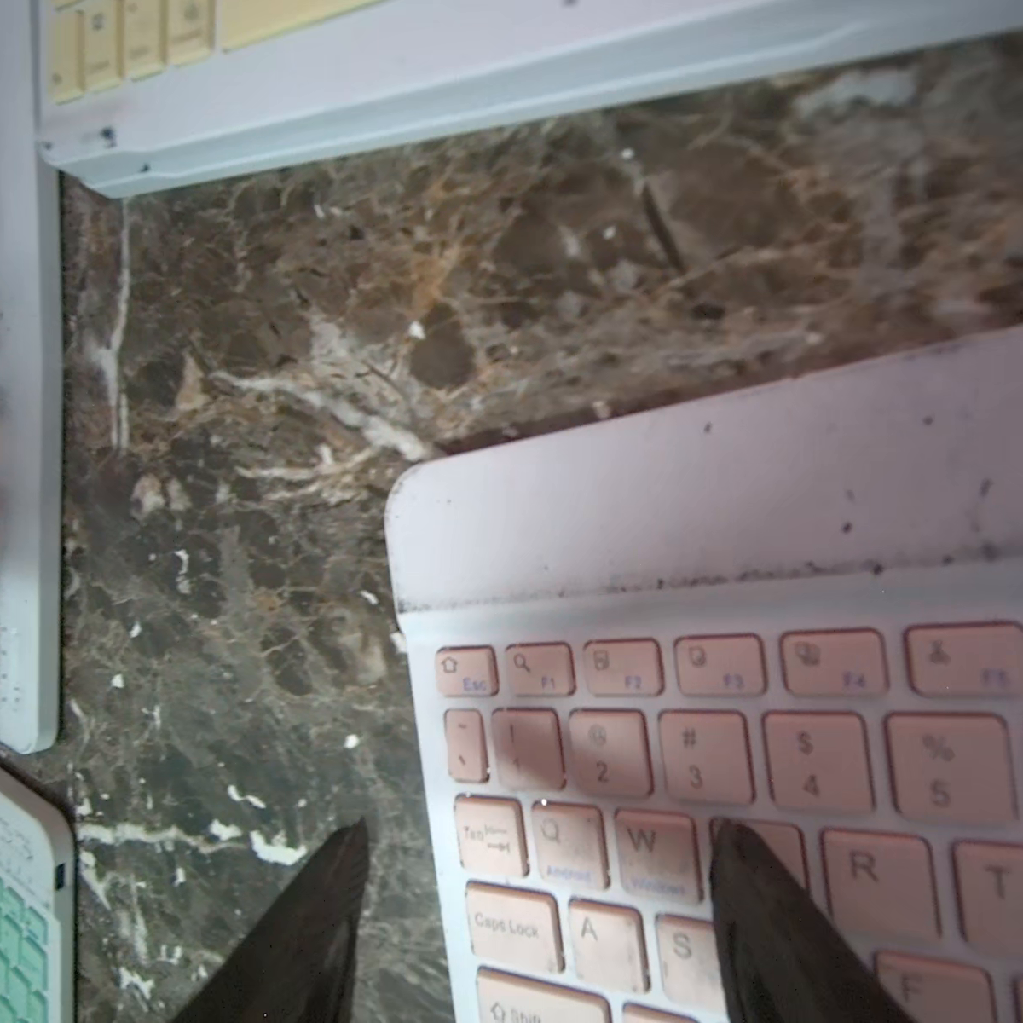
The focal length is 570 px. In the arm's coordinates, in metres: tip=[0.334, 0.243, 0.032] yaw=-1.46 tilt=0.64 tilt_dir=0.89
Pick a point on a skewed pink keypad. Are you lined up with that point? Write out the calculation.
Skewed pink keypad: pixel (874, 752)
Spot straight below the gripper: (572, 814)
Offset right in the image ~ 0.048 m
Offset up in the image ~ 0.020 m
Image right, in the arm's axes = (cos(yaw), sin(yaw)) = (cos(-1.46), sin(-1.46)) = (0.111, -0.994)
Image up, in the arm's axes = (-sin(yaw), cos(yaw)) = (0.994, 0.111)
Move = offset right * image right + offset up * image up = 0.048 * (0.111, -0.994) + 0.020 * (0.994, 0.111) = (0.025, -0.045) m
Target = tip + move = (0.334, 0.243) + (0.025, -0.045) = (0.359, 0.198) m
Distance to move = sqrt(0.025**2 + (-0.045)**2) = 0.051 m
Lined up (within 0.02 m)? 0.051 >= 0.02, so no
